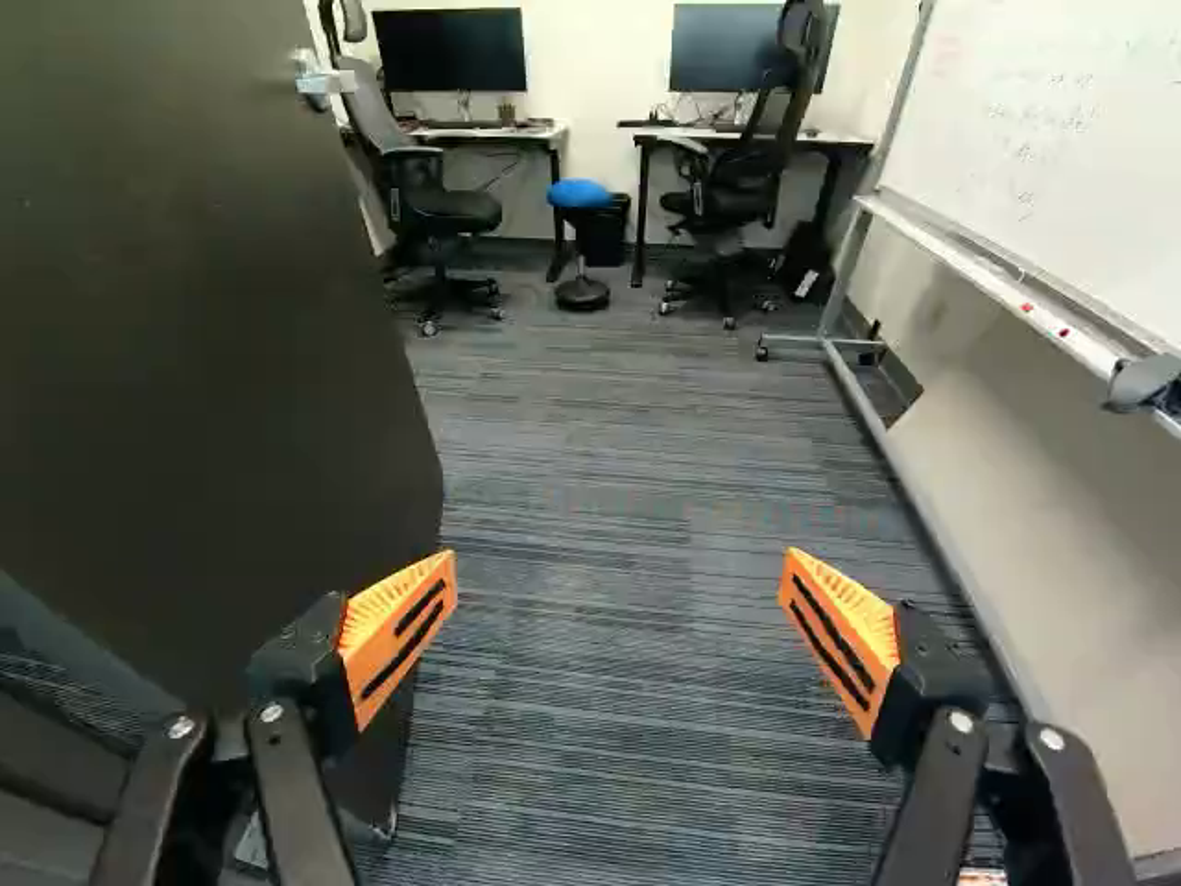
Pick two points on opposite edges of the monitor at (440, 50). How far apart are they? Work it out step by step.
Physical size ≈ 78.6 cm
Endpoints: (381, 50), (523, 50)
Size in the image = 523 - 381 = 142 px
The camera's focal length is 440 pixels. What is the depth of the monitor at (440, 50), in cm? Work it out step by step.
Depth = focal length · physical size / size in the image = 440 · 78.6 / 142 = 243.5 cm
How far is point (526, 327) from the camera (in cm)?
230.5
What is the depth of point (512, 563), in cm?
120.5
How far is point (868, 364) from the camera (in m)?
2.04
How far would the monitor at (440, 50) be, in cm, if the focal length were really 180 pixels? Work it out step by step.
Depth = focal length · physical size / size in the image = 180 · 78.6 / 142 = 99.6 cm
